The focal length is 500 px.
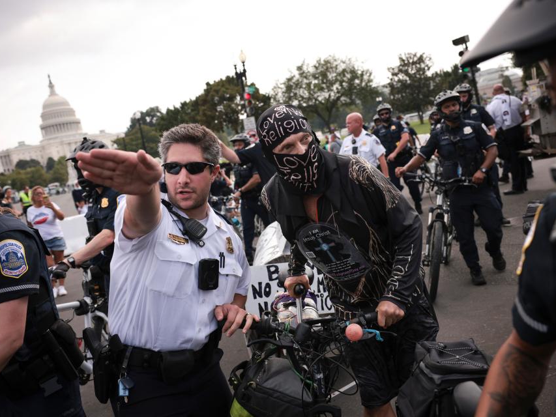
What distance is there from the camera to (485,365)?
1.84 m

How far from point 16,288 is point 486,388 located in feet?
7.06

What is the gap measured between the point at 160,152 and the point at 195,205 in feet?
1.42

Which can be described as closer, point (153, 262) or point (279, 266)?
point (153, 262)

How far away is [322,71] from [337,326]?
62021 mm

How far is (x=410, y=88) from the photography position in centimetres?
6002

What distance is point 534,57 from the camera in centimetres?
107

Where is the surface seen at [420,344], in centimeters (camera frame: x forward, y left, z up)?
(213, -60, -58)

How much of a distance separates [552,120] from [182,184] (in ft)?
30.4

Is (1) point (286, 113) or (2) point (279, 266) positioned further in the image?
(2) point (279, 266)

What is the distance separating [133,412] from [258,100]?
45386 mm

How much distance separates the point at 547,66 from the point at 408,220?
5.67 feet

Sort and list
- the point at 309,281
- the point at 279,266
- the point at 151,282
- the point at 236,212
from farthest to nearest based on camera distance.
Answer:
the point at 236,212 → the point at 279,266 → the point at 309,281 → the point at 151,282

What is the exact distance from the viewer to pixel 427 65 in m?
59.8

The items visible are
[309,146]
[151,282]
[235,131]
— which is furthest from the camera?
[235,131]

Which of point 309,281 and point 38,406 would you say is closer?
point 38,406

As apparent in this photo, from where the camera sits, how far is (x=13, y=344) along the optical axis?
2419mm

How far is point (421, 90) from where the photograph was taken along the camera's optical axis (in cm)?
5954

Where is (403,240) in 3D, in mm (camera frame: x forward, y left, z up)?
(2785, -697, -179)

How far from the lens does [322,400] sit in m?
2.64

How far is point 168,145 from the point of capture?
2888 millimetres

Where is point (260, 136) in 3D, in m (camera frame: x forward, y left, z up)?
(3.06, 0.11, 0.44)

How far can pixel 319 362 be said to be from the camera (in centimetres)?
320
